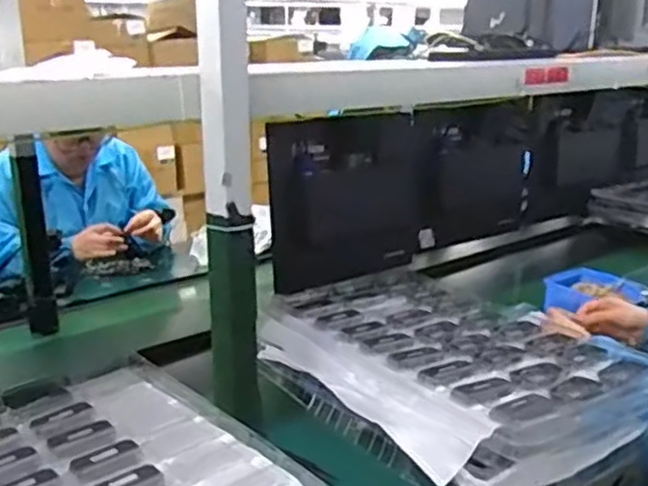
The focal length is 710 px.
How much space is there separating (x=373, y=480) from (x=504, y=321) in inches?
14.02

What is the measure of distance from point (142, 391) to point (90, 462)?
176 millimetres

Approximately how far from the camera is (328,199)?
1303 mm

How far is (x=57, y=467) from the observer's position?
734 millimetres

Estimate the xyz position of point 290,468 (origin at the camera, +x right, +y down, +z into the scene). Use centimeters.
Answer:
(-3.6, 24.1, 73.8)

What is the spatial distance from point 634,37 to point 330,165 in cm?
94.9

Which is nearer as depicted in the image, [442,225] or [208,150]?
[208,150]

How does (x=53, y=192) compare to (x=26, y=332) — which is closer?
(x=26, y=332)

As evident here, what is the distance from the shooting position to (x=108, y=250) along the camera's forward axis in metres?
1.564

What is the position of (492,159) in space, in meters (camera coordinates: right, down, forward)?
(0.382, -0.187, 1.679)

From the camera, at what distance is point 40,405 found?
2.824 feet

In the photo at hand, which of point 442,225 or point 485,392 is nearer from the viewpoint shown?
point 485,392

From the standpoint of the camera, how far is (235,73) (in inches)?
30.14

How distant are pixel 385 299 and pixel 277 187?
281 mm

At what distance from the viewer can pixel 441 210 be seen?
1592 millimetres

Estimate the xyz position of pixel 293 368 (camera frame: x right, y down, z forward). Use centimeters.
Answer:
(-4.4, 17.9, 99.0)

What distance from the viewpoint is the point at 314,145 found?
1.269 meters

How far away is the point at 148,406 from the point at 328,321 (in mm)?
305

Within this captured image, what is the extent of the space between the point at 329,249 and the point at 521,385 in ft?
1.818

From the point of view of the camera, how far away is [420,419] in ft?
2.676

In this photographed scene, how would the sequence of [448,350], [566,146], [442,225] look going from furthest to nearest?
[566,146], [442,225], [448,350]

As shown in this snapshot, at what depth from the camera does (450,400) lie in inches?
32.55

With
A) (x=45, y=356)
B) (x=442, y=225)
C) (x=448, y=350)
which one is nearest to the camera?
(x=448, y=350)
